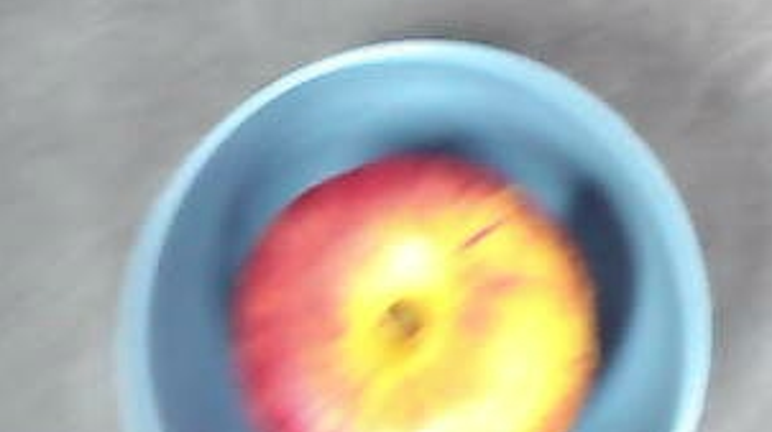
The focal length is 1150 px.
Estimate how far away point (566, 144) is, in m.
0.254
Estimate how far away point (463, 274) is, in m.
0.224
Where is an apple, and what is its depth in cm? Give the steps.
Position in the image: (415, 305)
Edges: (248, 417), (575, 253)
Apparent size = sqrt((575 - 248)^2 + (417 - 253)^2) = 366 px
Actual size ≈ 7.4 cm
Depth = focal length * actual size / apparent size = 1150 * 7.4 / 366 = 23.3 cm
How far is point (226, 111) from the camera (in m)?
0.301
